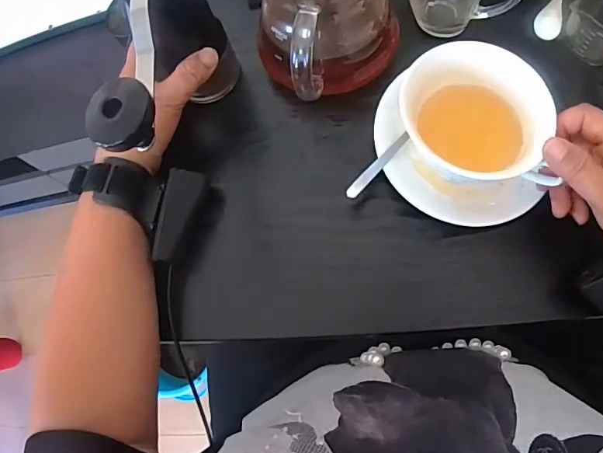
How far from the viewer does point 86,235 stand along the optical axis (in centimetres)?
29.7

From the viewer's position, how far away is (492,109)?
28.4cm

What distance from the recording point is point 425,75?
0.30 meters

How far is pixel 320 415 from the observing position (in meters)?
0.25

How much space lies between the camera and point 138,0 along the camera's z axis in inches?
9.72

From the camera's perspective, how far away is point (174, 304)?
0.36 meters

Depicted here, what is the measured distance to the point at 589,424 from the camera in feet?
0.62

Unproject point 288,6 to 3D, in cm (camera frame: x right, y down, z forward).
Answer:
(-1.4, -15.1, 30.7)

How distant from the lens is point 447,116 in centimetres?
29.3

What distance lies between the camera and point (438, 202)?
340 mm

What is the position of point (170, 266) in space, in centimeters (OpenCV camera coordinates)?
(-9.9, 2.9, 35.0)
